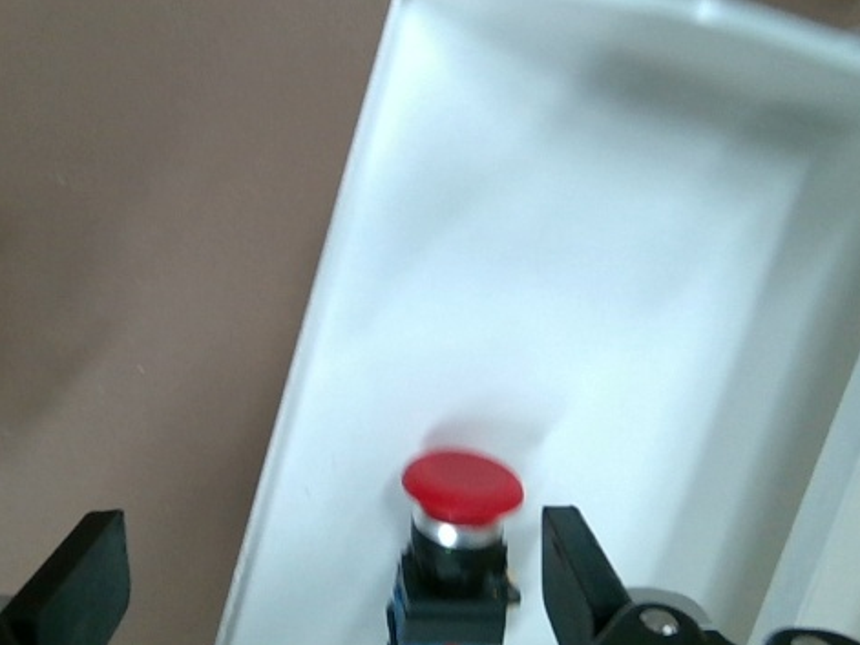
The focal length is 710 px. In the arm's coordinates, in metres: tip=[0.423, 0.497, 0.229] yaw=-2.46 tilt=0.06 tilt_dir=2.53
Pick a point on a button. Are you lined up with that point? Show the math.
Button: pixel (459, 563)
Where the gripper would land: (342, 405)
Gap right in the image: about 0.036 m
Gap up in the image: about -0.042 m
Image right, in the arm's axes = (cos(yaw), sin(yaw)) = (cos(-2.46), sin(-2.46)) = (-0.777, -0.630)
Image up, in the arm's axes = (-sin(yaw), cos(yaw)) = (0.630, -0.777)
Move = gap right * image right + gap up * image up = 0.036 * (-0.777, -0.630) + (-0.042) * (0.630, -0.777) = (-0.054, 0.010) m
New position = tip + move = (0.423, 0.497) + (-0.054, 0.010) = (0.369, 0.507) m
Distance to move = sqrt((-0.054)^2 + 0.010^2) = 0.055 m
Lined up (within 0.02 m)? 0.055 >= 0.02, so no
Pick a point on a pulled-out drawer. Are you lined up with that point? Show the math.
Pulled-out drawer: pixel (393, 243)
Where the gripper would land: (342, 405)
Gap right in the image: about 0.017 m
Gap up in the image: about 0.054 m
Image right, in the arm's axes = (cos(yaw), sin(yaw)) = (cos(-2.46), sin(-2.46)) = (-0.777, -0.630)
Image up, in the arm's axes = (-sin(yaw), cos(yaw)) = (0.630, -0.777)
Move = gap right * image right + gap up * image up = 0.017 * (-0.777, -0.630) + 0.054 * (0.630, -0.777) = (0.021, -0.053) m
New position = tip + move = (0.423, 0.497) + (0.021, -0.053) = (0.444, 0.444) m
Distance to move = sqrt(0.021^2 + (-0.053)^2) = 0.057 m
Lined up (within 0.02 m)? 0.057 >= 0.02, so no
